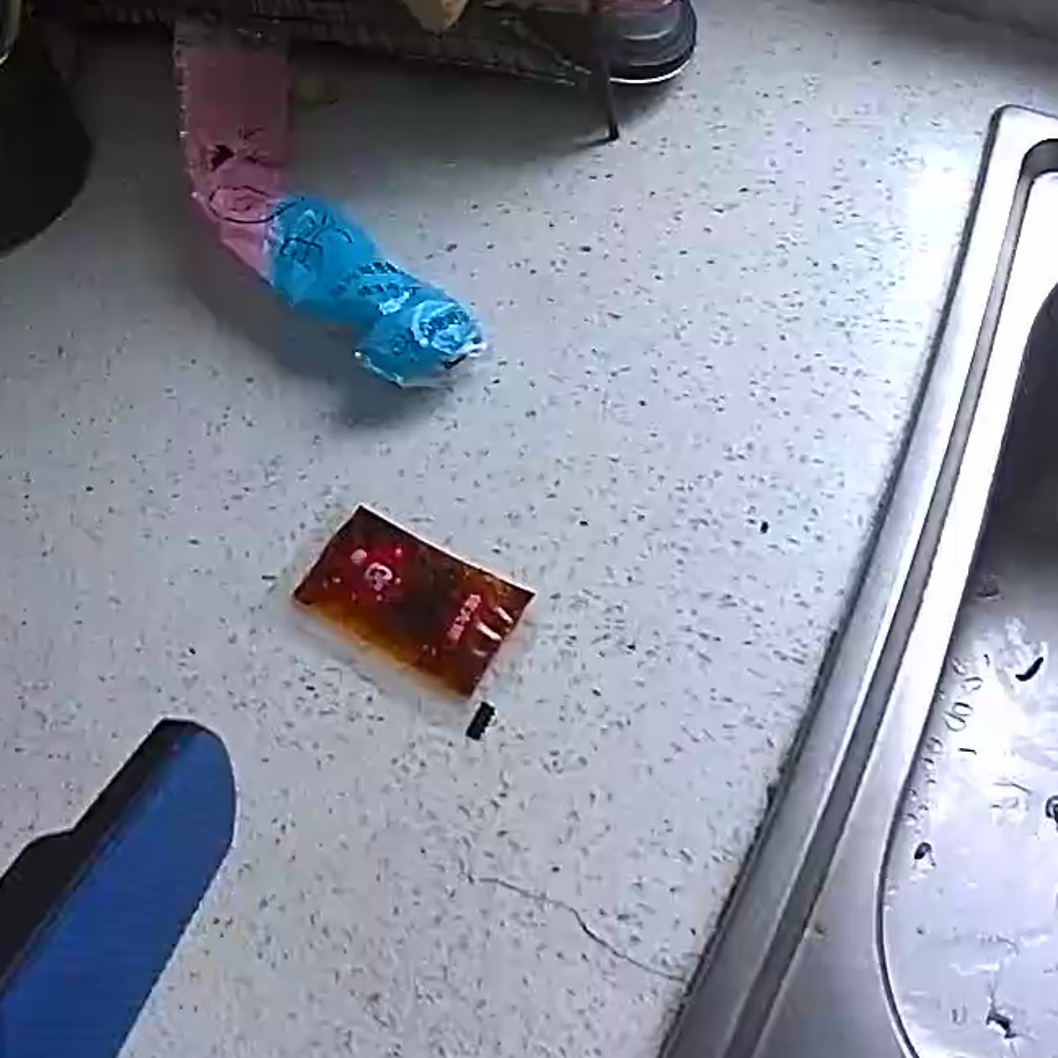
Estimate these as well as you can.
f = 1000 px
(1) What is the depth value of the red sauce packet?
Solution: Approx. 11.0 inches.
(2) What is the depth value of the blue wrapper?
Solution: Approx. 12.8 inches.
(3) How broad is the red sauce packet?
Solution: Approx. 1.4 inches.
